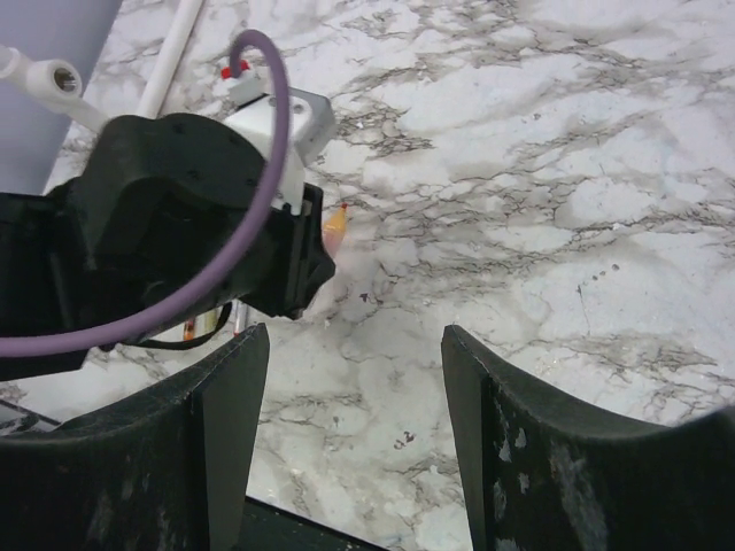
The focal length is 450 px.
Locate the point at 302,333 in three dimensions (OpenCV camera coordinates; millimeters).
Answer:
(-69, 55, 453)

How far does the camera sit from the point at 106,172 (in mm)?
177

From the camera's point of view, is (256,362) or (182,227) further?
(182,227)

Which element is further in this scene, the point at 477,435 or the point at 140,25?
the point at 140,25

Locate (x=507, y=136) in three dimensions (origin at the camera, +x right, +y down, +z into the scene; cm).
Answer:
(13.4, -14.1, 44.4)

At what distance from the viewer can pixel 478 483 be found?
10.2 cm

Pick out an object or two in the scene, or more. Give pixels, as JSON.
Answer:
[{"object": "purple cable", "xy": [277, 147]}]

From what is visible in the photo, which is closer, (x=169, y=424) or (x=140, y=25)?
(x=169, y=424)

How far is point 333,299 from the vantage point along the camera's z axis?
453 mm

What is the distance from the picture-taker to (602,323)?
37.3 centimetres

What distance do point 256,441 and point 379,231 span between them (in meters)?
0.240

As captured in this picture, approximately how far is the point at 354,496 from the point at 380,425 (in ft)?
0.215

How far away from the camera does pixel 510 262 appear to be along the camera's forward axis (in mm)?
410

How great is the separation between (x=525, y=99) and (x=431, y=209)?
0.146 m

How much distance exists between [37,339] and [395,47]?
477mm

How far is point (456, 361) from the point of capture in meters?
0.126

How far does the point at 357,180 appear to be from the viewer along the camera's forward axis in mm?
481

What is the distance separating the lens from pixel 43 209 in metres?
0.212
